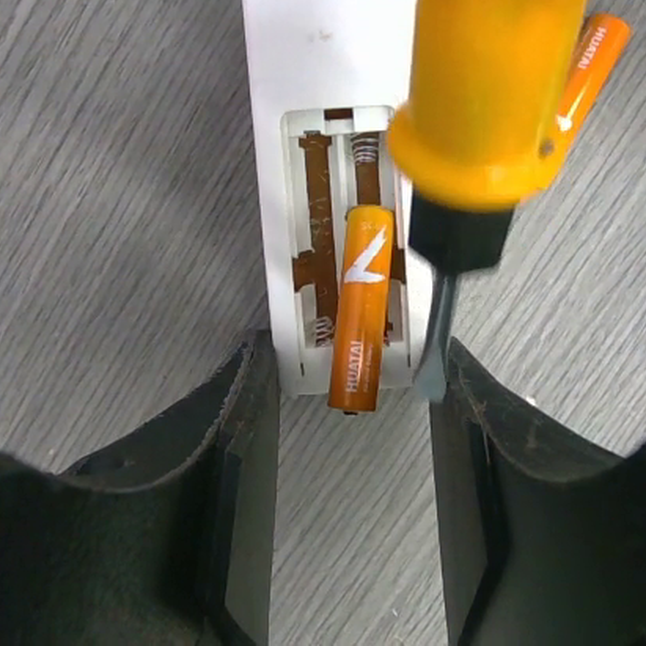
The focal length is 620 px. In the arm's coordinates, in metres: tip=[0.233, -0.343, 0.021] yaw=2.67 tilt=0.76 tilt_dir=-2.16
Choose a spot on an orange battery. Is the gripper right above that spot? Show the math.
Orange battery: pixel (360, 324)
Going straight down, the gripper lands at: (356, 347)
Gap right in the picture ≈ -0.002 m
Gap up in the picture ≈ 0.010 m
Picture right, in the arm's axes = (cos(yaw), sin(yaw)) = (cos(2.67), sin(2.67)) = (-0.891, 0.454)
Picture up, in the arm's axes = (-sin(yaw), cos(yaw)) = (-0.454, -0.891)
Move = gap right * picture right + gap up * picture up = -0.002 * (-0.891, 0.454) + 0.010 * (-0.454, -0.891) = (-0.003, -0.010) m
Goal = tip + move = (0.233, -0.343) + (-0.003, -0.010) = (0.230, -0.353) m
Length of the move = sqrt((-0.003)^2 + (-0.010)^2) = 0.010 m
Lined up (within 0.02 m)? 0.010 < 0.02, so yes
